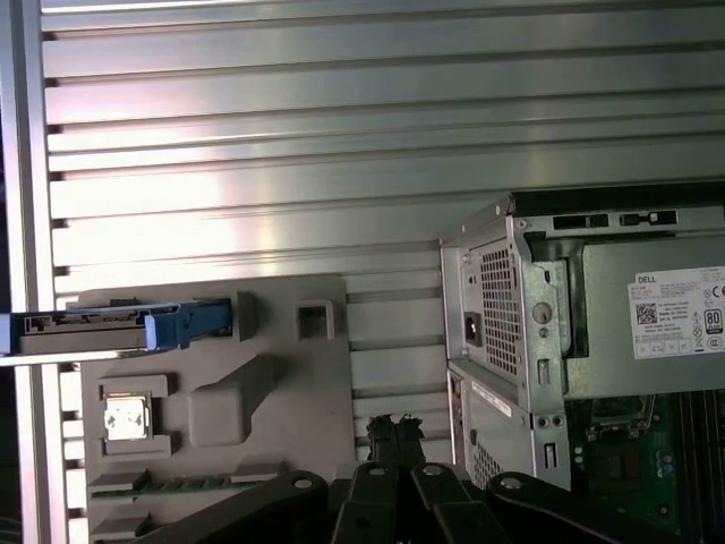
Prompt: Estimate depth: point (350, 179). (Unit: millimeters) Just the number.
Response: 374

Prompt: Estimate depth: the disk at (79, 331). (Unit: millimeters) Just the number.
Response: 215

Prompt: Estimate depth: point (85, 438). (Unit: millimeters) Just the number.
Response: 357

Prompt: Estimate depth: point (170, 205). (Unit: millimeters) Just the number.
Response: 370

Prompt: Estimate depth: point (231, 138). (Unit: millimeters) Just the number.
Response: 372

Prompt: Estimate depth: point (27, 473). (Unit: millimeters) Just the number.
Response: 359

